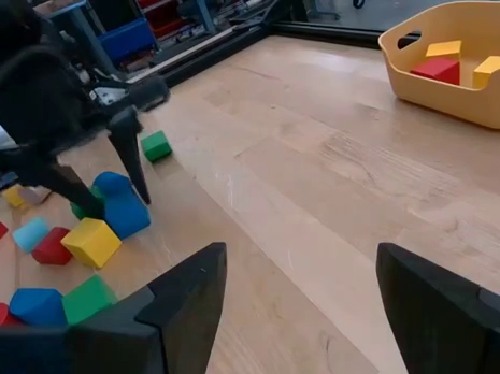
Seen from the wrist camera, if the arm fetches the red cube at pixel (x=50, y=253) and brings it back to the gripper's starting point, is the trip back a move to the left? no
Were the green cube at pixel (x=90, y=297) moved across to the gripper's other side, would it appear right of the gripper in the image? yes
